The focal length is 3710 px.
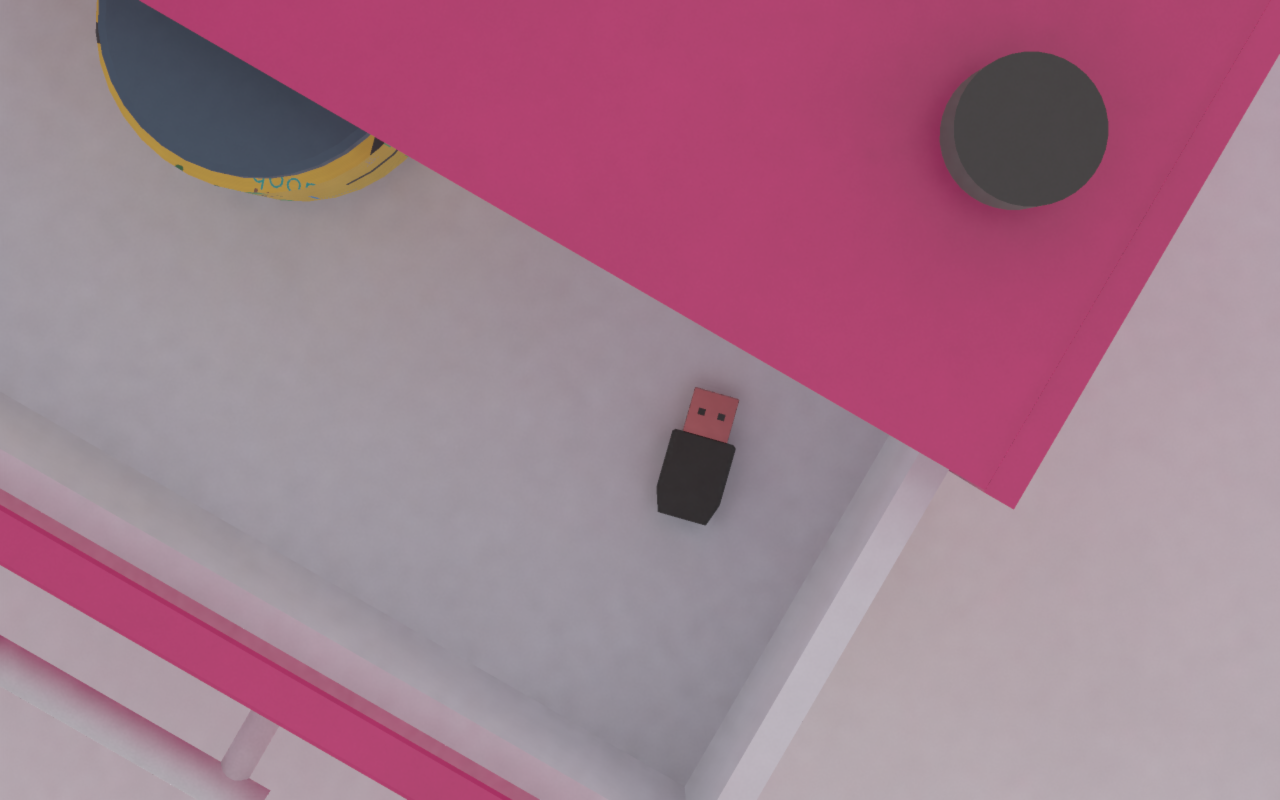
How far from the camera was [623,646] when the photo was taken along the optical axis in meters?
0.97

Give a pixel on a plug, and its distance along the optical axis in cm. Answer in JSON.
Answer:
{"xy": [698, 459], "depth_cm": 96.1}

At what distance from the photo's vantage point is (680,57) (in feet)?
2.72

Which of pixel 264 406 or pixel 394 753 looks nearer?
pixel 394 753

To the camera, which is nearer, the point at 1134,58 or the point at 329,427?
the point at 1134,58

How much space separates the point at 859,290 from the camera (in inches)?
32.66

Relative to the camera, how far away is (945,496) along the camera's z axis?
140.3cm

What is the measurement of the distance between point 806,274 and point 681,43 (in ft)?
0.19

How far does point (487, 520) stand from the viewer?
969mm

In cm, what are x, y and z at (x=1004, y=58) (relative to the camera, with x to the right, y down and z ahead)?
(7.8, -7.3, 79.1)

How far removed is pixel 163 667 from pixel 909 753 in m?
0.28

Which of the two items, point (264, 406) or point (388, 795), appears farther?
point (388, 795)

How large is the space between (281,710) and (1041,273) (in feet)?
0.65

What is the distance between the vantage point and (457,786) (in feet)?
2.77

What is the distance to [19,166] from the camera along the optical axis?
96.6 centimetres

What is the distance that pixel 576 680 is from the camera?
3.185 feet

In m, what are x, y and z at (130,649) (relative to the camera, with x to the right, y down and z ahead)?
(-0.193, 0.095, 1.405)

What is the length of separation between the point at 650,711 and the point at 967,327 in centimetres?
18.6
